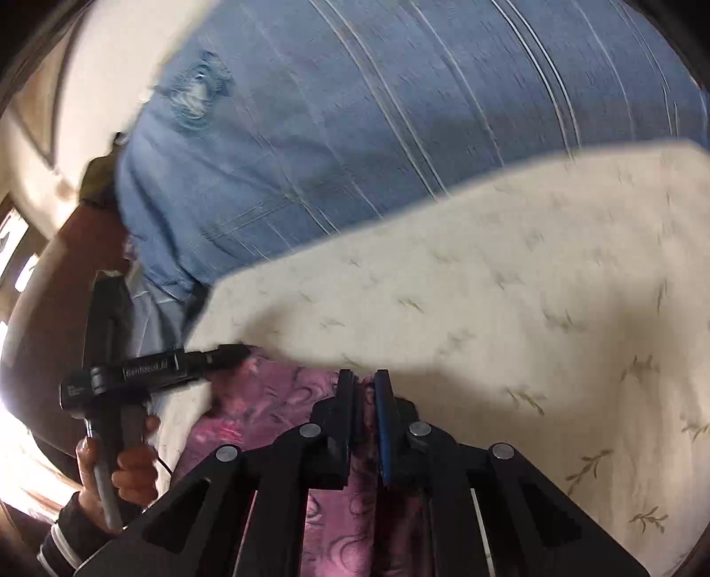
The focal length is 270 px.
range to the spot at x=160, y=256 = 19.5 inches
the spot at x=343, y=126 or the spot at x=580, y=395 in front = The spot at x=580, y=395
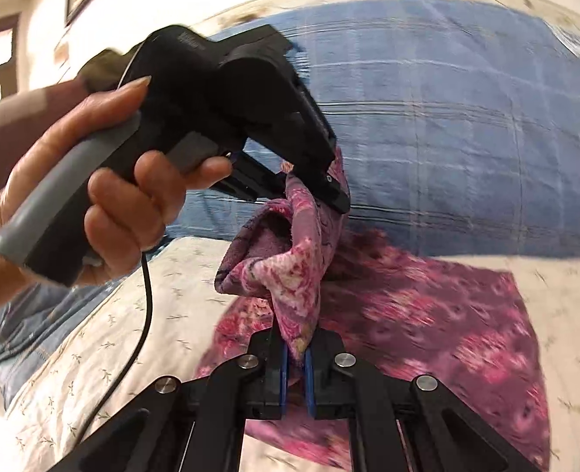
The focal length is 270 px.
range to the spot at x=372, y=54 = 12.1 inches
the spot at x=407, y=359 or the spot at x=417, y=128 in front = The spot at x=407, y=359
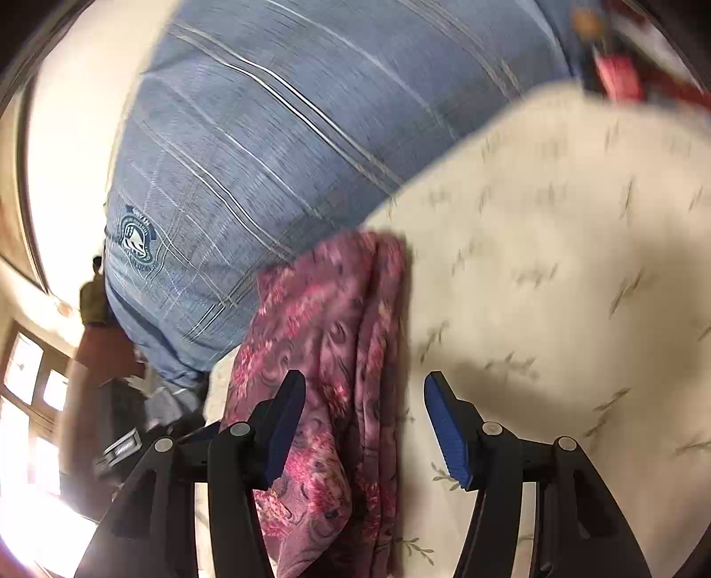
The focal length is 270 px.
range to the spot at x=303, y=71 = 7.6 inches
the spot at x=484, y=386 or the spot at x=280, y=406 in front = The spot at x=280, y=406
